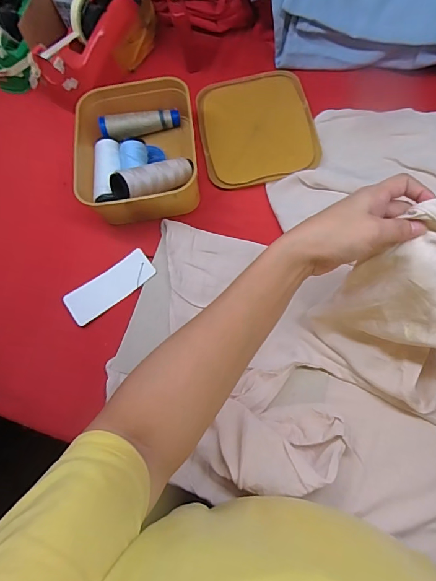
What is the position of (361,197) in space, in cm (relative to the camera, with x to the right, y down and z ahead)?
(12.2, -7.9, 31.4)

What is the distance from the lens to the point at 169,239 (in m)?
0.513

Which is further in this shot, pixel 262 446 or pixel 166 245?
pixel 166 245

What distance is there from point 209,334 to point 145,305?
214 mm

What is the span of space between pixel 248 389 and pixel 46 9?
65.9cm

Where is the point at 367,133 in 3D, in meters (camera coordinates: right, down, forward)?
(0.215, -0.225, 0.528)

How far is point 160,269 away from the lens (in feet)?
1.679

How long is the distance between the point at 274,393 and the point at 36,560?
283mm

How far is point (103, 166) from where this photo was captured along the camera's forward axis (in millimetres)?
546

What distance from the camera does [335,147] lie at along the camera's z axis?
0.536 metres

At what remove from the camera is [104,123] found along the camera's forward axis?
56.3 cm

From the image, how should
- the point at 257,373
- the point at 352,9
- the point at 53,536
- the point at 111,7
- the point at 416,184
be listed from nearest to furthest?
the point at 53,536 → the point at 416,184 → the point at 257,373 → the point at 352,9 → the point at 111,7

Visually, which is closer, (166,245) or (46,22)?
(166,245)

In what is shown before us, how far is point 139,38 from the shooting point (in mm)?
624

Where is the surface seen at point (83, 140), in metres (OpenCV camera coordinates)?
(-0.191, -0.213, 0.546)

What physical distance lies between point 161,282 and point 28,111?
1.373 ft

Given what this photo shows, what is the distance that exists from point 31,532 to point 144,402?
9.9 centimetres

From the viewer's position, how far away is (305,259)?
0.313m

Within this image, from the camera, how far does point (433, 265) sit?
1.075 feet

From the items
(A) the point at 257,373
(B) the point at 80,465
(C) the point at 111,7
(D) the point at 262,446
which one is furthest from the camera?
(C) the point at 111,7

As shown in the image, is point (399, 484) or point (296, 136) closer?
point (399, 484)

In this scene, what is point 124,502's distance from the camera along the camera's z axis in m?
0.252

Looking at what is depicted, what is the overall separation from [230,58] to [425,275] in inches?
20.22
